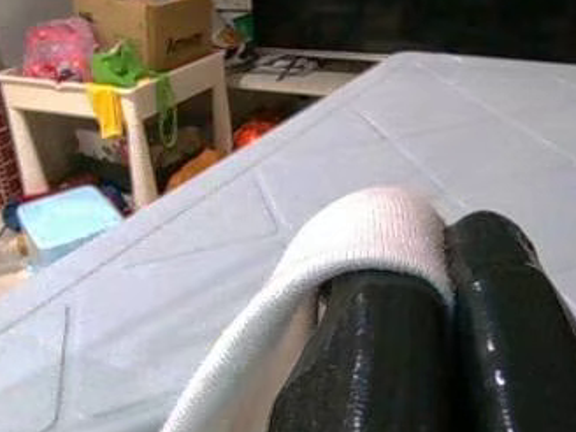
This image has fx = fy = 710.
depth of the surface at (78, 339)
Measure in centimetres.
Roughly 29.7 centimetres.
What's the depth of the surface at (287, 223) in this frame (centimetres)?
Roughly 38.8 centimetres.
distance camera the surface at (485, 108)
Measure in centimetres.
Roughly 56.8 centimetres.
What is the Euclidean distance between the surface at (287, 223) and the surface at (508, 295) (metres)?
Roughly 0.318 metres.
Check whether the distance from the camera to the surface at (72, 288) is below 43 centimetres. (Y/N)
Y.
